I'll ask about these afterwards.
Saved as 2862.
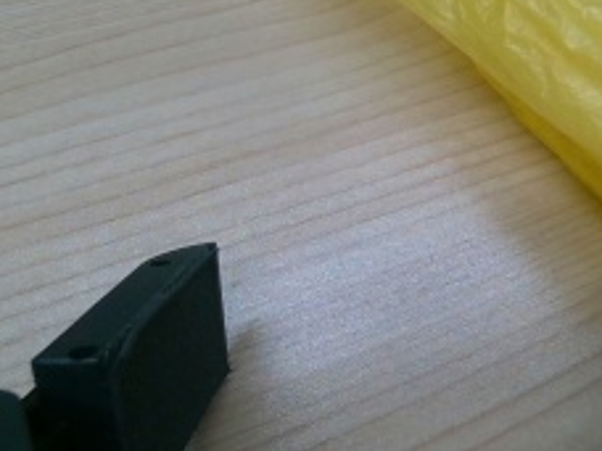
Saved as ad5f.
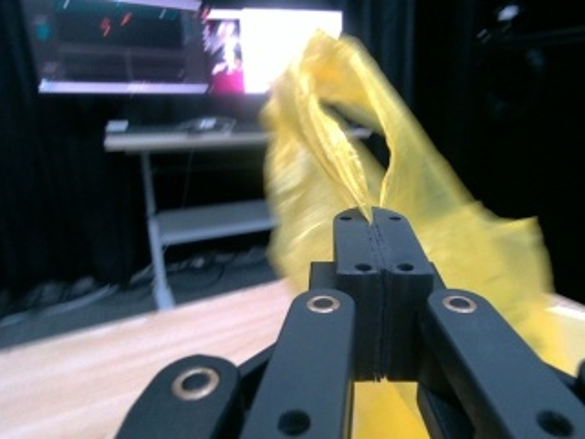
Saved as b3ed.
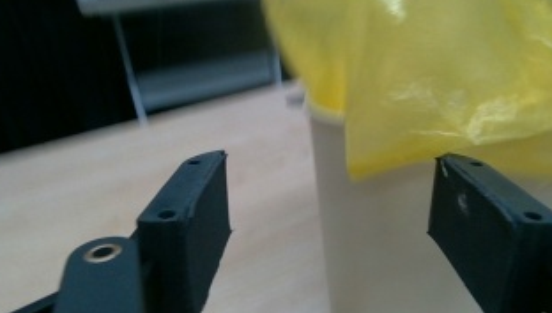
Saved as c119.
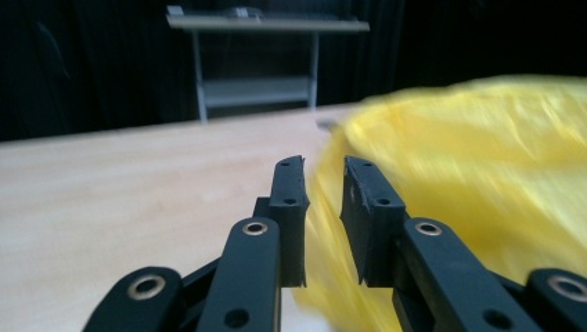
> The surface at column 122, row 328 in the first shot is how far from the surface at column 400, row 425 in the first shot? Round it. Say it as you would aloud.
five centimetres
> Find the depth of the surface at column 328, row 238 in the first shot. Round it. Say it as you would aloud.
eleven centimetres
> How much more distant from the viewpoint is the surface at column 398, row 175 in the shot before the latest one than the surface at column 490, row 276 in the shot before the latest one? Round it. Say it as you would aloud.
eight centimetres
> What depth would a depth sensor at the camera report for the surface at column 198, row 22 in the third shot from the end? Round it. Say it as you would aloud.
one hundred sixty-five centimetres
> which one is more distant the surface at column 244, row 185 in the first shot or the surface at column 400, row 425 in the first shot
the surface at column 244, row 185 in the first shot
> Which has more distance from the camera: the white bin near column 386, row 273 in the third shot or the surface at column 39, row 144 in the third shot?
the surface at column 39, row 144 in the third shot
